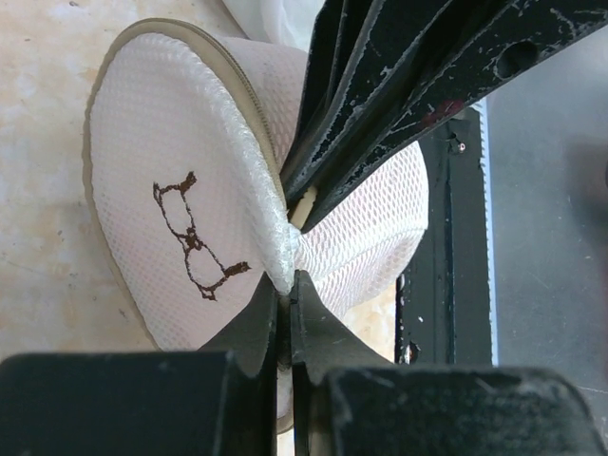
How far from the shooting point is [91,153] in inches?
7.15

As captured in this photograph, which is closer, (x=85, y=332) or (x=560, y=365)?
(x=85, y=332)

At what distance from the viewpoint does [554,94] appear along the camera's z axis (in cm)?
59.3

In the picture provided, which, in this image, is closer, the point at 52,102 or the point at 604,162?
the point at 52,102

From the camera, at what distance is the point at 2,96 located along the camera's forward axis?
0.823 ft

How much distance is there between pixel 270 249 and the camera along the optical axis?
0.118 m

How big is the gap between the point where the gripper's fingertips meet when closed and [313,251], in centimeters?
1.8

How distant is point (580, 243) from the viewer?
21.59 inches

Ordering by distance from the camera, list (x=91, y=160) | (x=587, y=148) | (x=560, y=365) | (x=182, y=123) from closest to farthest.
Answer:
(x=182, y=123)
(x=91, y=160)
(x=560, y=365)
(x=587, y=148)

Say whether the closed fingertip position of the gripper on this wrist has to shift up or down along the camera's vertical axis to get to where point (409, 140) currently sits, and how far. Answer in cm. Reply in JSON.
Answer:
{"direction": "up", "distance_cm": 4.4}

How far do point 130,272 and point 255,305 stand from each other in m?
0.110

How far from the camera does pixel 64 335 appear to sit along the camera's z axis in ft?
0.799

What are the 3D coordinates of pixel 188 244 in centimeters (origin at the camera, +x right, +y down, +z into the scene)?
(-4.4, 0.6, 15.5)

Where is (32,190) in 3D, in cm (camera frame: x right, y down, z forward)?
(-17.1, -2.4, 25.0)

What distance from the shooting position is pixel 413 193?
0.666ft

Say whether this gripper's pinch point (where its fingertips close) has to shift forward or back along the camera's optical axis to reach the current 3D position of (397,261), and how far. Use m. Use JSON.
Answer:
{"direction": "forward", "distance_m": 0.060}

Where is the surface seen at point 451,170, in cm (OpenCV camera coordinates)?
(15.8, -6.2, 44.6)

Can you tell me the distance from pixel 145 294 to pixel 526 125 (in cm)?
53.0

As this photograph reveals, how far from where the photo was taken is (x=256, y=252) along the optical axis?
12.7 cm

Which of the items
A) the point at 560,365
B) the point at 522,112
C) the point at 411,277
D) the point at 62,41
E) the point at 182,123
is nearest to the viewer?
the point at 182,123

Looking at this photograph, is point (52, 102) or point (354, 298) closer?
point (354, 298)

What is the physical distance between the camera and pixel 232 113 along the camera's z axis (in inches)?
4.70

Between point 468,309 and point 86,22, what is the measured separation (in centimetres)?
41.5

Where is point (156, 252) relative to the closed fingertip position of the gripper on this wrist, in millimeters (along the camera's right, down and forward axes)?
(-57, -9, 23)

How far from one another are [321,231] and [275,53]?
0.235 feet

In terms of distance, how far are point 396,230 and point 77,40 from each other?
25.9cm
